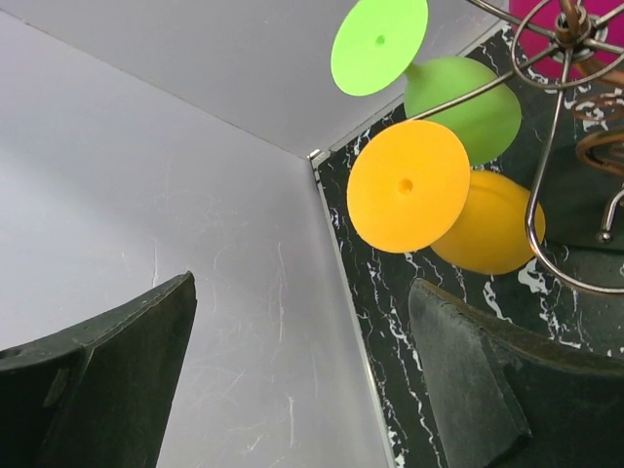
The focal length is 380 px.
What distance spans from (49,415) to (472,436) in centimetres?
9.0

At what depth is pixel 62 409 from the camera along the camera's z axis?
2.71 inches

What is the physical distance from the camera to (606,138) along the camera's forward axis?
0.282 m

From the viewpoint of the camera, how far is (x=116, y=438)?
0.288 ft

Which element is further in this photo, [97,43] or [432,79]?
[97,43]

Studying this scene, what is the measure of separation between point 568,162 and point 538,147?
50 millimetres

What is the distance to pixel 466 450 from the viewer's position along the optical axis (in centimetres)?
9.5

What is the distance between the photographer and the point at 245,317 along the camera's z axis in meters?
0.502

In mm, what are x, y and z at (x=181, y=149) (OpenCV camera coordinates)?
(-177, -125, 550)

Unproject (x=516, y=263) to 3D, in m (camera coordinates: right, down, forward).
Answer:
(0.164, 0.021, 0.294)

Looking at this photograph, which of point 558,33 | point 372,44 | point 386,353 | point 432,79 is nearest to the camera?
point 558,33

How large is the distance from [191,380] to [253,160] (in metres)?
0.387

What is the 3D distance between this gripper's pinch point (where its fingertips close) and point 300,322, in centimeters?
43.9

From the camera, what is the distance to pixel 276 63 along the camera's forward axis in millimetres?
579

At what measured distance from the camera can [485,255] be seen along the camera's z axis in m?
0.271

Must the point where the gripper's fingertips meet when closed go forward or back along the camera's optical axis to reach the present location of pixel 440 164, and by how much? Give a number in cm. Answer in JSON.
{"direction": "forward", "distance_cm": 5.1}

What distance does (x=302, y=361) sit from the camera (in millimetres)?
543

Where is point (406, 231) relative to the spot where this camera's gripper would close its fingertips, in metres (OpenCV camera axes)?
(0.056, -0.022, 0.057)

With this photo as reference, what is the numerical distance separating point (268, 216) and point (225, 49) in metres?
0.256

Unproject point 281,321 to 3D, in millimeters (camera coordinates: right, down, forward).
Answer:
(-34, 121, 546)

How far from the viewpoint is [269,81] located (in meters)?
0.605

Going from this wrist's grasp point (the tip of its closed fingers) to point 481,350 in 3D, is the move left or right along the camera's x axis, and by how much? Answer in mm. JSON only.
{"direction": "right", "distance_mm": 42}

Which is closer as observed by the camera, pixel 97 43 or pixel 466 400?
pixel 466 400

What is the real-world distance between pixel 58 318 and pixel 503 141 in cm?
42.7

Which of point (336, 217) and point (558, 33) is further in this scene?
point (336, 217)

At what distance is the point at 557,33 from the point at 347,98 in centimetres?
50.5

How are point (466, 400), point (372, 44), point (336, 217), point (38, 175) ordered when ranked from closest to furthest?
point (466, 400) < point (372, 44) < point (38, 175) < point (336, 217)
